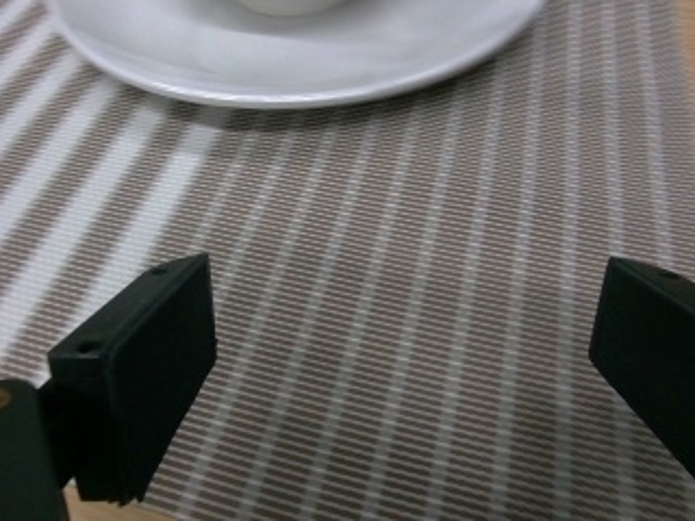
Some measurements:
Operator: camera to the spot at (x=659, y=448) longer than camera to the spot at (x=344, y=235)? (yes/no)
Robot: No.
Operator: Under 5cm from the camera, the spot at (x=313, y=281)? (yes/no)
Robot: No.
Operator: Tell which is farther away: the spot at (x=572, y=242) or the spot at (x=622, y=122).
Robot: The spot at (x=622, y=122).
